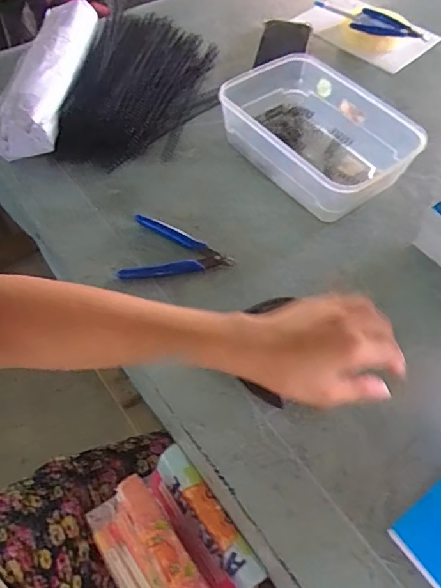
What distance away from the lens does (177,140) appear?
0.694m

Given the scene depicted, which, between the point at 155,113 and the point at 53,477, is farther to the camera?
the point at 155,113

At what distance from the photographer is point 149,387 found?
19.03 inches

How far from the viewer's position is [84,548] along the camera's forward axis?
1.742 feet

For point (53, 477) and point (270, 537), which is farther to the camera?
point (53, 477)

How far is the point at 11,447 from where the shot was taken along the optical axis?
4.631 feet

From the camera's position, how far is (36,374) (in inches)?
57.66

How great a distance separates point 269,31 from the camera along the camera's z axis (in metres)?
0.843

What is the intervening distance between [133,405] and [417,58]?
3.080 feet

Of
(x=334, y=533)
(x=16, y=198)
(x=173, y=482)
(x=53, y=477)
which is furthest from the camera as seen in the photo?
(x=16, y=198)

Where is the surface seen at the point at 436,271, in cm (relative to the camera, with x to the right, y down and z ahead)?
(24.8, -2.5, 56.5)

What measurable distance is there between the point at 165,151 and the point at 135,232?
155 millimetres

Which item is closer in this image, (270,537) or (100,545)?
(270,537)

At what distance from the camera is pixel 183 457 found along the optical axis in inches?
19.78

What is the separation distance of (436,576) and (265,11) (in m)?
1.043

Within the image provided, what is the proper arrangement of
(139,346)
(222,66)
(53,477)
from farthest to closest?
(222,66) > (53,477) > (139,346)

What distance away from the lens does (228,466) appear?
43.1cm

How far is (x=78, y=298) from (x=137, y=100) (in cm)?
44.9

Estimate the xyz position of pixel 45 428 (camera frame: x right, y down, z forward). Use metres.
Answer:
(-0.509, 0.392, 1.435)

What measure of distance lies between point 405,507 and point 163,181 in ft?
1.492

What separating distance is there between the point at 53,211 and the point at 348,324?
423 mm

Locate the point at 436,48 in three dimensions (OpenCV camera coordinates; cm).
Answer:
(37.4, -42.5, 85.0)

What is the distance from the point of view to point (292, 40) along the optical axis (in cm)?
81.9
